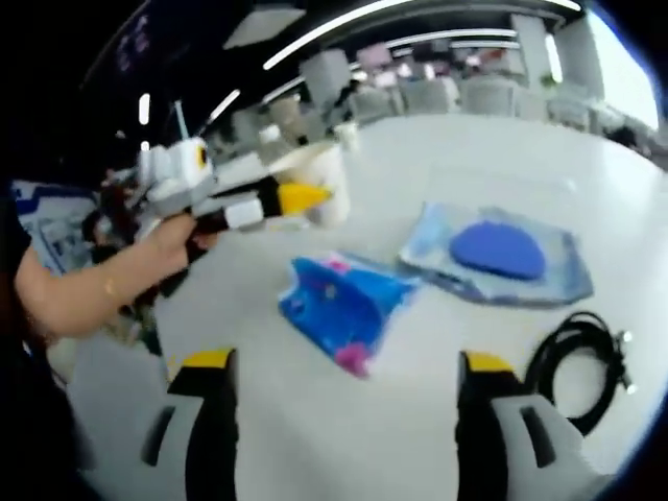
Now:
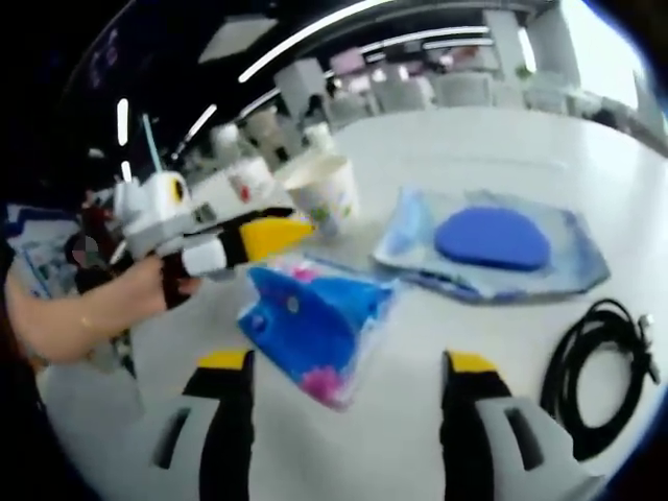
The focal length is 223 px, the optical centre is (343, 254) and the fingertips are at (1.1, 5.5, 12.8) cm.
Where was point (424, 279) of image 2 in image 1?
[439, 279]
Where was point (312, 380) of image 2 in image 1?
[343, 354]
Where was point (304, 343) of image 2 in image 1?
[338, 324]
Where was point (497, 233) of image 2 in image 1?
[502, 247]
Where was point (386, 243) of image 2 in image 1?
[410, 247]
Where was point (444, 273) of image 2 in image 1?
[455, 276]
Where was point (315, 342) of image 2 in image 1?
[348, 324]
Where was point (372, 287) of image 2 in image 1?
[394, 281]
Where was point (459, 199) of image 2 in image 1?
[474, 214]
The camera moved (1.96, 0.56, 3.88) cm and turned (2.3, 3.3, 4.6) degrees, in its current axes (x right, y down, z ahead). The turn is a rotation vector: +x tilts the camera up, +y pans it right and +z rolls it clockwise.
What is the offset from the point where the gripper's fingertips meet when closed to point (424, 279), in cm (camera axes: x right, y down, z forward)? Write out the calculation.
In image 1: (439, 279)
Lens distortion: small
Without the rotation = (439, 279) rotated by (-2.3, -3.3, -4.6) degrees = (427, 280)
Shift in x = 427 − 424 = 3 px, too small to triangulate
Depth by eye ≈ 16.8 cm
Right of the camera ≈ 6.5 cm
Down from the camera ≈ 1.9 cm
From the fingertips = (right, down, depth) − fingertips = (6.5, 1.9, 16.8) − (1.1, 5.5, 12.8) = (5.4, -3.6, 4.0) cm
Would the fingertips close on that exact spot? no
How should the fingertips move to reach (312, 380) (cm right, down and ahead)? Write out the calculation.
In image 1: (343, 354)
Lens distortion: too large to triangulate
Depth by eye ≈ 13.4 cm
Right of the camera ≈ -2.1 cm
Down from the camera ≈ 8.6 cm
From the fingertips = (right, down, depth) − fingertips = (-2.1, 8.6, 13.4) − (1.1, 5.5, 12.8) = (-3.2, 3.1, 0.6) cm
Would the fingertips close on that exact spot? no
